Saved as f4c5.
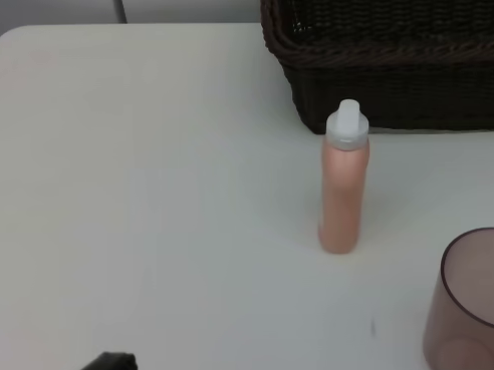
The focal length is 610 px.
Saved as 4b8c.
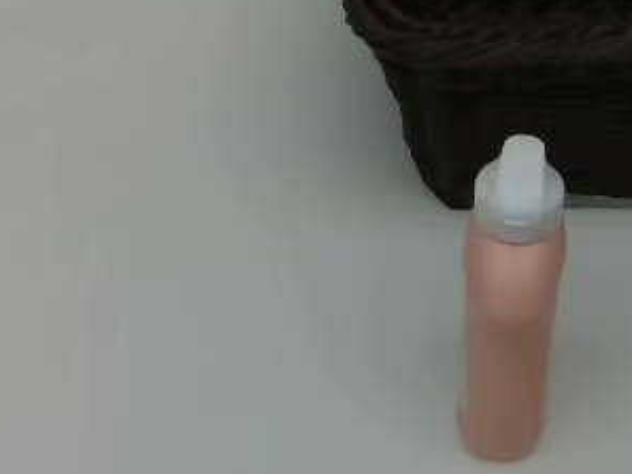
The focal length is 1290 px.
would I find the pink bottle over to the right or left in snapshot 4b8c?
right
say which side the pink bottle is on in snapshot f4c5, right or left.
right
